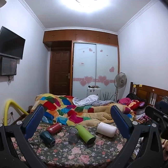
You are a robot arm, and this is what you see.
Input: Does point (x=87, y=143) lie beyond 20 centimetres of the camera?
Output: yep
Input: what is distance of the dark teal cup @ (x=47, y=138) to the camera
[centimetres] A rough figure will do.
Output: 35 centimetres
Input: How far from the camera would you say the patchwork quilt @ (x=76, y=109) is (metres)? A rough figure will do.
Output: 1.02 metres
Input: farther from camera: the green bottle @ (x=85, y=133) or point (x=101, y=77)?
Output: point (x=101, y=77)
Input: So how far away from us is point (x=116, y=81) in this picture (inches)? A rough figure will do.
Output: 76 inches
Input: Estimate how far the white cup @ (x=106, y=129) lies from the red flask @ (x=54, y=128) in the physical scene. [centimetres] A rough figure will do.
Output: 35 centimetres
